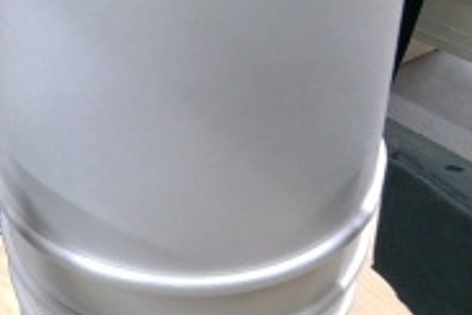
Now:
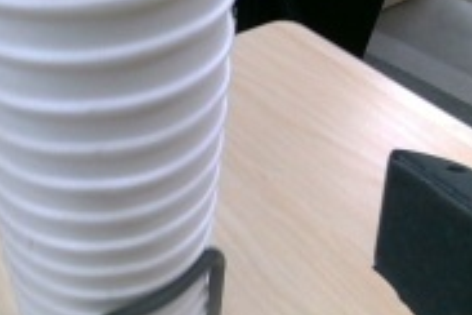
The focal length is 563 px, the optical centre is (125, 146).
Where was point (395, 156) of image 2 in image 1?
on the gripper
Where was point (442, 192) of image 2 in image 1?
on the gripper
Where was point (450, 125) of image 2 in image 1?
out of view
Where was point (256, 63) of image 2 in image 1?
hidden
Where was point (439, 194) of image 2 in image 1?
on the gripper
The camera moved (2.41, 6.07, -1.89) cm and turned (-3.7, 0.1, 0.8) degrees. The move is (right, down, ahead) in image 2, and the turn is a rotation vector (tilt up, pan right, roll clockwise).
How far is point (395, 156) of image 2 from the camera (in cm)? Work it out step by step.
In image 1: it moves with the camera, so can't triangulate
Depth by eye ≈ 9.2 cm
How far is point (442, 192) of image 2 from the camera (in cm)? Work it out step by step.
In image 1: it moves with the camera, so can't triangulate
Depth by eye ≈ 8.2 cm
